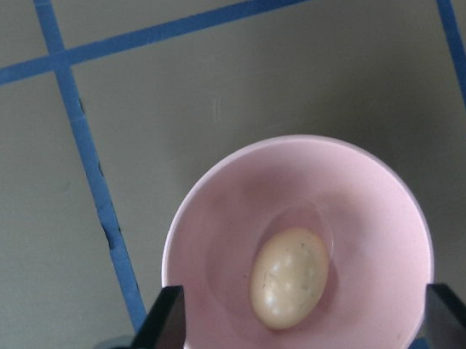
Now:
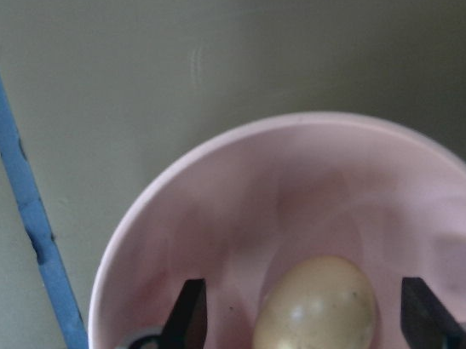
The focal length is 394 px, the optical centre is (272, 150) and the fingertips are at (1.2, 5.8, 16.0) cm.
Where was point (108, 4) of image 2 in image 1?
[158, 72]
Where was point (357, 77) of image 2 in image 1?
[324, 113]
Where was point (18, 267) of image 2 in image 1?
[95, 251]
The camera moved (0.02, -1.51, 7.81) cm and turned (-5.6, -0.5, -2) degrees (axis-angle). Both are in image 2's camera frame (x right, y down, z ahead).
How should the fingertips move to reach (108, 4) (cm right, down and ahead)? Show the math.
In image 1: (158, 72)
Lens distortion: small
Corrected for the turn = (158, 72) rotated by (5.6, 0.5, 2) degrees = (162, 27)
Shift in x = 162 - 108 = 54 px
Pixels from centre = 162 - 272 = -110 px
Depth = (focal length × move right - pixels from centre × move ahead) / shift = (394 × 0.02 - (-110) × 7.81) / 54 = (7.88 - (-859.1)) / 54 = 866.98 / 54 = 16.1 cm
Right of the camera = (x - centre x) × depth / focal length = (108 - 272) × 16.1 / 394 = -6.7 cm
Down from the camera = (y - centre y) × depth / focal length = (4 - 150) × 16.1 / 394 = -6.0 cm
From the fingertips = (right, down, depth) - fingertips = (-6.7, -6.0, 16.1) - (1.2, 5.8, 16.0) = (-7.9, -11.8, 0.1) cm
Between the fingers? no
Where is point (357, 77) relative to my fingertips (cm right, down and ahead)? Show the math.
In image 1: (324, 113)
Lens distortion: small
Corrected for the turn = (324, 113) rotated by (5.6, 0.5, 2) degrees = (330, 76)
Shift in x = 330 - 357 = -27 px
Pixels from centre = 330 - 272 = 58 px
Depth = (focal length × move right - pixels from centre × move ahead) / shift = (394 × 0.02 - 58 × 7.81) / (-27) = (7.88 - 452.98) / (-27) = -445.1 / (-27) = 16.5 cm
Right of the camera = (x - centre x) × depth / focal length = (357 - 272) × 16.5 / 394 = 3.6 cm
Down from the camera = (y - centre y) × depth / focal length = (77 - 150) × 16.5 / 394 = -3.1 cm
From the fingertips = (right, down, depth) - fingertips = (3.6, -3.1, 16.5) - (1.2, 5.8, 16.0) = (2.4, -8.9, 0.5) cm
Between the fingers? no
